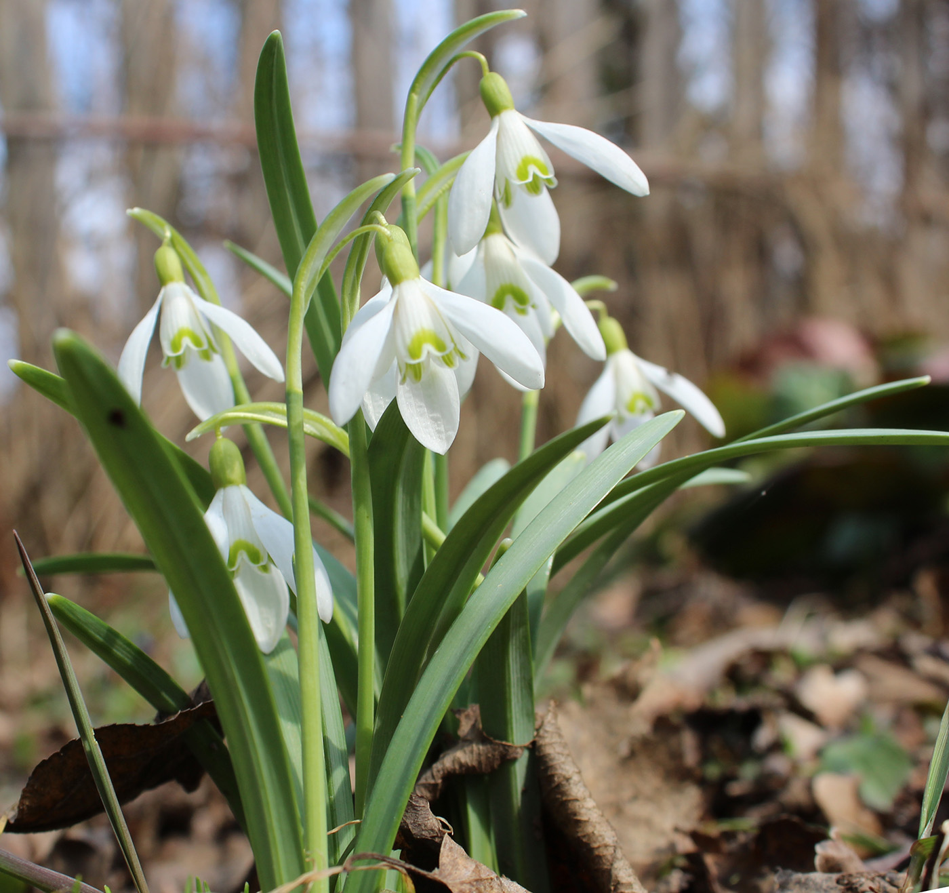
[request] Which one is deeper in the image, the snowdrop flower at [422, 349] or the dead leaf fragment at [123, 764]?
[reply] The dead leaf fragment
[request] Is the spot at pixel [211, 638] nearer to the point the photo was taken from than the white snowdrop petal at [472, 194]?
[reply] Yep
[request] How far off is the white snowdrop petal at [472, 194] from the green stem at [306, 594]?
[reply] 7.6cm
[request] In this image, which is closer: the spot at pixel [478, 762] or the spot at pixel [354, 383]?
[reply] The spot at pixel [354, 383]
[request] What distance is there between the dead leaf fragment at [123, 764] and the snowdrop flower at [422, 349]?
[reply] 11.0cm
